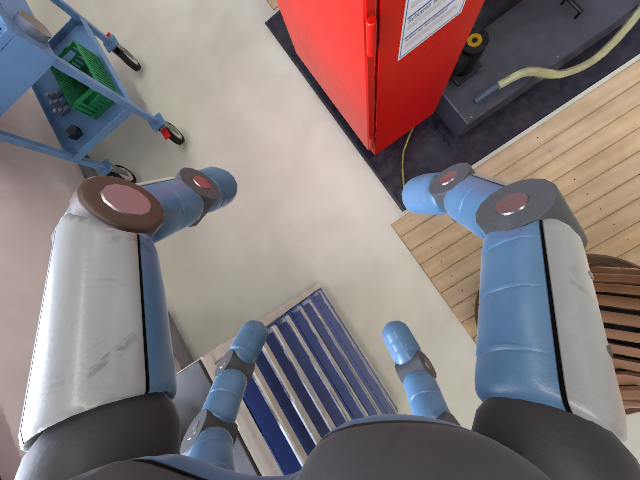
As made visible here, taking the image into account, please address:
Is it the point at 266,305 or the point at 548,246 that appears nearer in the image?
the point at 548,246

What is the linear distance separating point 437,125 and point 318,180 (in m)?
0.698

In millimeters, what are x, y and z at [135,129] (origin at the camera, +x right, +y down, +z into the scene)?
(-1288, -771, 1729)

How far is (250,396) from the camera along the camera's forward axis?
0.464m

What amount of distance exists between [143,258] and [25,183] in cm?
200.2

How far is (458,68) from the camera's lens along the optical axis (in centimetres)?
104.6

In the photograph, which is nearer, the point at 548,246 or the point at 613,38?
the point at 548,246

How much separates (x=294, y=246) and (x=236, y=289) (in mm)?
454

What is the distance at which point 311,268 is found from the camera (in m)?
1.430

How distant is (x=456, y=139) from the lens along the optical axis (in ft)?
4.257

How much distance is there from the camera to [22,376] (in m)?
0.911

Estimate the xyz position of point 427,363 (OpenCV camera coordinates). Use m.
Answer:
(0.074, 0.085, 0.171)

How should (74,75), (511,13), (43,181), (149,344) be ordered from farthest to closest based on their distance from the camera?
(43,181)
(511,13)
(74,75)
(149,344)

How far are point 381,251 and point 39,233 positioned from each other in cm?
174.6

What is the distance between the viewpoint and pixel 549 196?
0.068 meters

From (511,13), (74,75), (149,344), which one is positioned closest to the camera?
(149,344)

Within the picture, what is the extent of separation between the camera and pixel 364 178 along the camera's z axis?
4.562 feet

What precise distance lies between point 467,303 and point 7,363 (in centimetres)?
191.7

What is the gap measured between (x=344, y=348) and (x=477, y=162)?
114.0 centimetres

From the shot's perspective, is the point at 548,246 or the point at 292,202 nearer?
the point at 548,246

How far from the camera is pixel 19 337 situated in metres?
0.964

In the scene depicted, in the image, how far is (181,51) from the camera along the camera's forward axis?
5.506 feet

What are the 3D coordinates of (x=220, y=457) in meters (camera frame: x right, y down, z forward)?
(-0.046, 0.102, 0.116)
